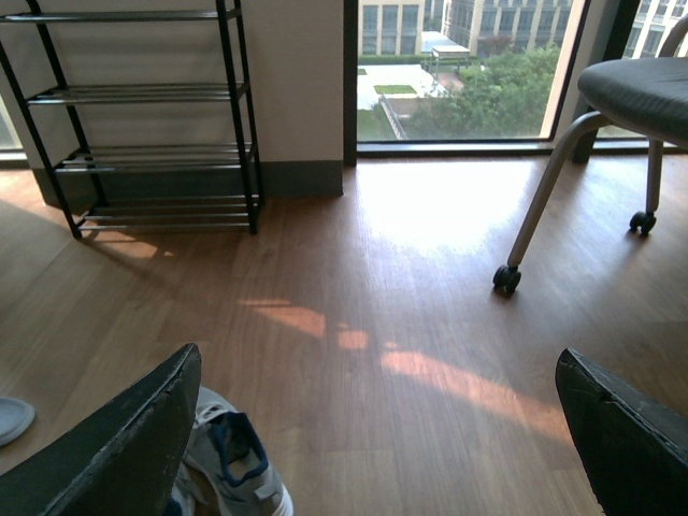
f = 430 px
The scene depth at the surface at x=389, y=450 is 62 cm.
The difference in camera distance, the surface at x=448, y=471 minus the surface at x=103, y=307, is -29 cm.
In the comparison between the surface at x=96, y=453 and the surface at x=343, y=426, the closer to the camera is the surface at x=96, y=453.
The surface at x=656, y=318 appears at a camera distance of 86 cm.
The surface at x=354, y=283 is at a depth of 97 cm.
